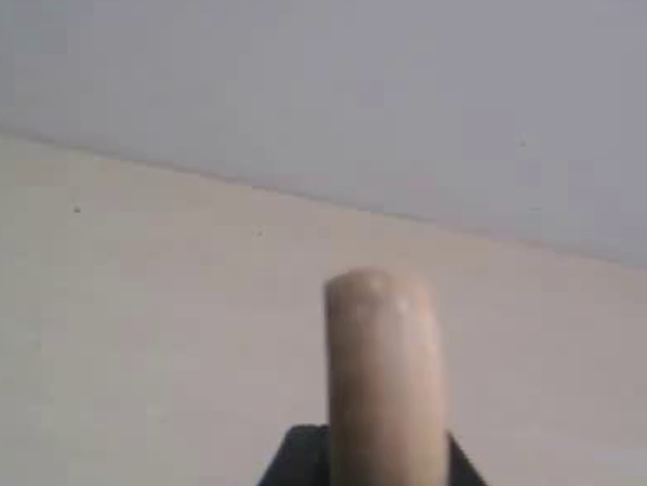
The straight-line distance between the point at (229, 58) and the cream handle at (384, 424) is 44 cm.
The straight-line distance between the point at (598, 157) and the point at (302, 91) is 19 cm.
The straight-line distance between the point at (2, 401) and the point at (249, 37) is 24 cm.
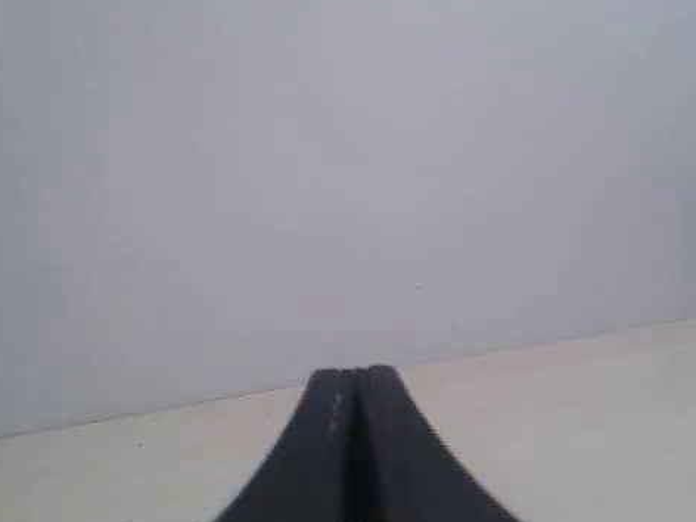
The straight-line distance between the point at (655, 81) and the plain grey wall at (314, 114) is 30 cm.
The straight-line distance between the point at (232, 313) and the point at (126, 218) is 13 cm.
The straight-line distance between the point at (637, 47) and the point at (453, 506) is 63 cm.
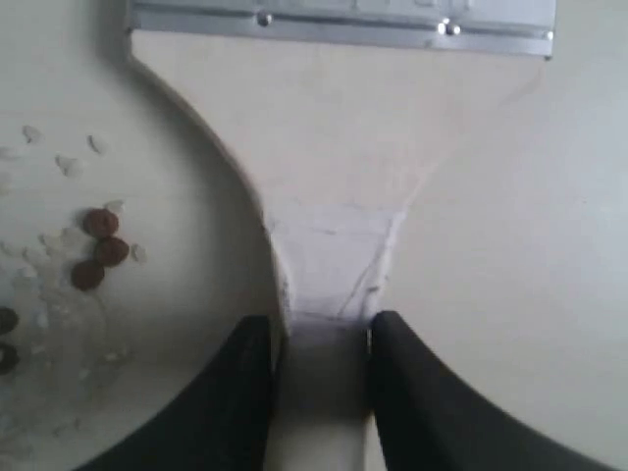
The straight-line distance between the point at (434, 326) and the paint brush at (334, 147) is 7 cm.
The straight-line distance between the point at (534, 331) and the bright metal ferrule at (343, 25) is 10 cm.
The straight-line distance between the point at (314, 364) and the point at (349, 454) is 2 cm.
